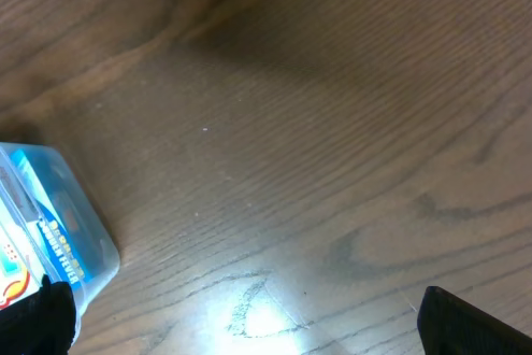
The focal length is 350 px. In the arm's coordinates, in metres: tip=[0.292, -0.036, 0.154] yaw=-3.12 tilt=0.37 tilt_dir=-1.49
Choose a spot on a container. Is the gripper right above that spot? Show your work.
Container: pixel (4, 228)
Where the gripper would land: (252, 218)
Offset right in the image: about -0.140 m
Offset up in the image: about 0.003 m
Image right, in the arm's axes = (cos(yaw), sin(yaw)) = (cos(-3.12), sin(-3.12)) = (-1.000, -0.022)
Image up, in the arm's axes = (-sin(yaw), cos(yaw)) = (0.022, -1.000)
Move = offset right * image right + offset up * image up = -0.140 * (-1.000, -0.022) + 0.003 * (0.022, -1.000) = (0.140, 0.000) m
Goal = tip + move = (0.292, -0.036) + (0.140, 0.000) = (0.432, -0.036) m
Distance to move = sqrt(0.140^2 + 0.000^2) = 0.140 m
Lined up (within 0.02 m)? 0.140 >= 0.02, so no
